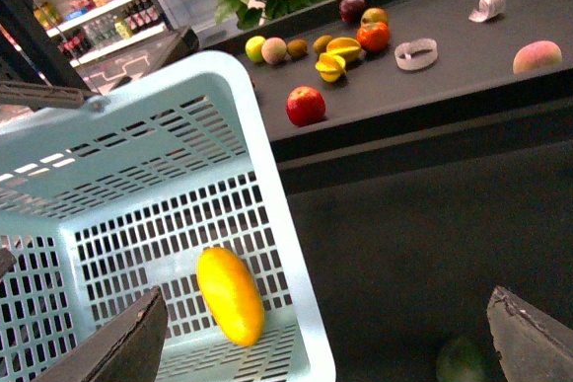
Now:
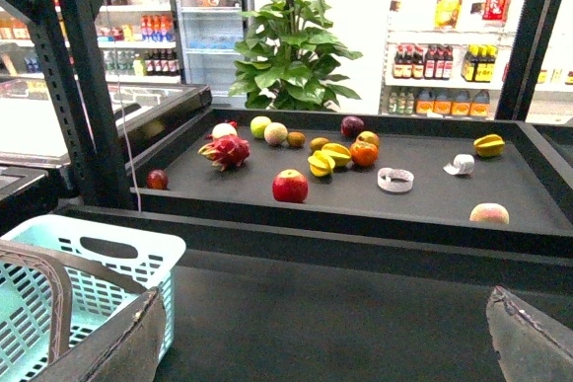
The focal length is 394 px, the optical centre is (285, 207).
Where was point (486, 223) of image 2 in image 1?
[534, 70]
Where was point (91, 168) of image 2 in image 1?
hidden
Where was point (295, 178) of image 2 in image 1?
[306, 95]
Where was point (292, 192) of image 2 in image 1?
[308, 113]
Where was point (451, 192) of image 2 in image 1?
[484, 45]
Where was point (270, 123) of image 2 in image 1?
[265, 42]
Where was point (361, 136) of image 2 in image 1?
[365, 18]
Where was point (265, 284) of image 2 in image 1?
[312, 221]
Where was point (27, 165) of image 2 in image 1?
hidden
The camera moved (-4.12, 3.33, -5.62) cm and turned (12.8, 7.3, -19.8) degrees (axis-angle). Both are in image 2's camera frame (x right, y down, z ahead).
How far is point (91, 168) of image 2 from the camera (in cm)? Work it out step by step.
Match in image 1: hidden, so can't triangulate
Depth ~ 91.5 cm
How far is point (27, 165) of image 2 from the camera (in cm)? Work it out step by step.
Match in image 1: hidden, so can't triangulate
Depth ~ 97.7 cm
